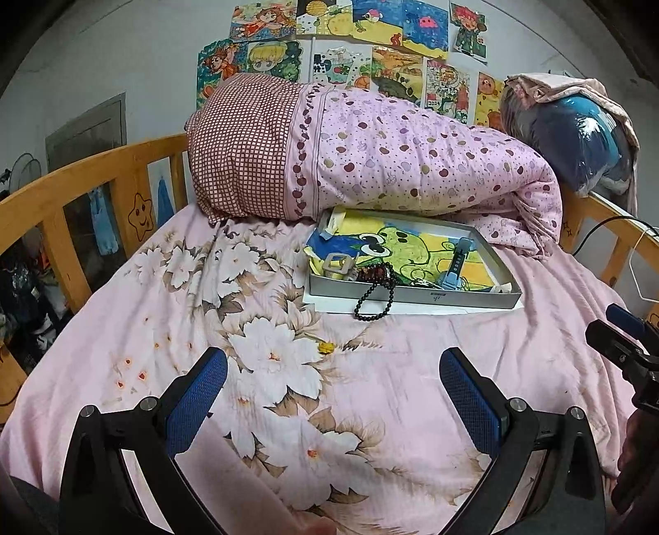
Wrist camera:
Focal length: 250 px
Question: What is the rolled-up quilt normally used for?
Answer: Keeping warm in bed.

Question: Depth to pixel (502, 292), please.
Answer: 324 mm from the camera.

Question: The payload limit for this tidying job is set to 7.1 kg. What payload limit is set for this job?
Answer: The payload limit is 7.1 kg.

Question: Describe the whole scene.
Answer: A bed with a wooden frame is covered by a pink sheet with large white flowers, and a rolled quilt lies across the far end. A shallow tray holding a few small items sits on the sheet, and colourful drawings cover part of the wall behind. Black gripper fingers with blue pads reach in from the bottom of the view.

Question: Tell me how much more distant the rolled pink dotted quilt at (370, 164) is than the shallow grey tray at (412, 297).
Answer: The rolled pink dotted quilt at (370, 164) sits 96 mm further back.

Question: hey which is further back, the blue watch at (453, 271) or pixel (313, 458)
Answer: the blue watch at (453, 271)

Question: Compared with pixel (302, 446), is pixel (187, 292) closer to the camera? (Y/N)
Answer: N

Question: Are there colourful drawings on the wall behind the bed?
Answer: Yes, several.

